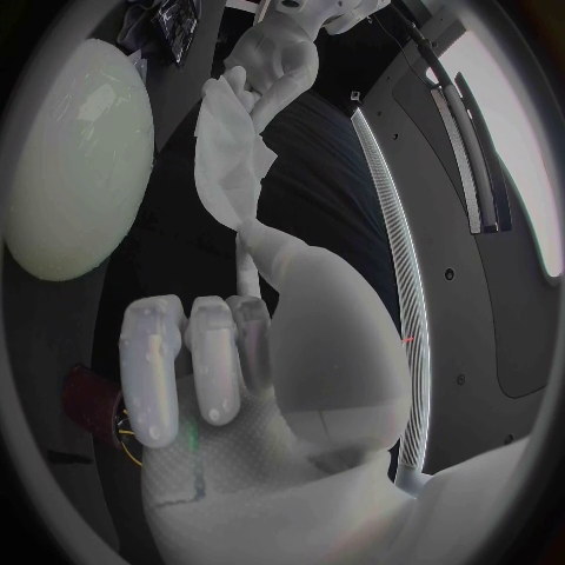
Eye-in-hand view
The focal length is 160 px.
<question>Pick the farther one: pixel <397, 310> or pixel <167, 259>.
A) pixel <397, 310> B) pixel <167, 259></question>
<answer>A</answer>
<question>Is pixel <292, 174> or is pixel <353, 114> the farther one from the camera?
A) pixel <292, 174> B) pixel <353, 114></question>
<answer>B</answer>
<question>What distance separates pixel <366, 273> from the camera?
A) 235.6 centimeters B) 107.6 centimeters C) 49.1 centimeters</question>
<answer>B</answer>
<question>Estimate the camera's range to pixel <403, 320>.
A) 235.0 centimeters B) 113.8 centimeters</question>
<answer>B</answer>
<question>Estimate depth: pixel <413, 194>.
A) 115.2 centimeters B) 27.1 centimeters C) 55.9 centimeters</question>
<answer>A</answer>
